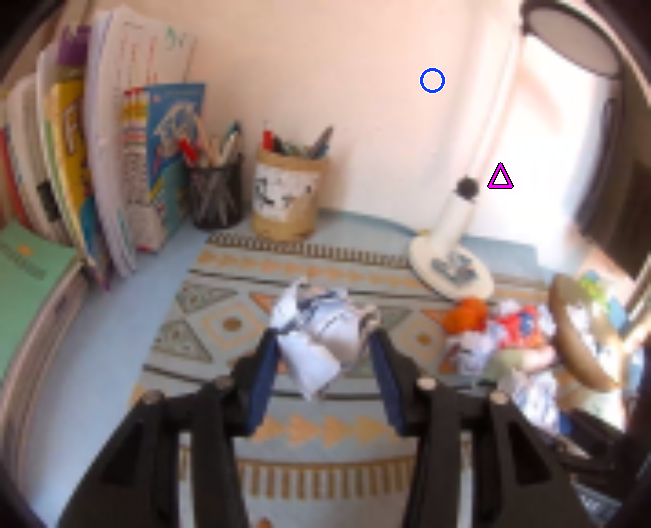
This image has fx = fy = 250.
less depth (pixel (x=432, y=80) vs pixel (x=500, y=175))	pixel (x=432, y=80)
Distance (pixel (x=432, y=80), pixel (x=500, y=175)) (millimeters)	225
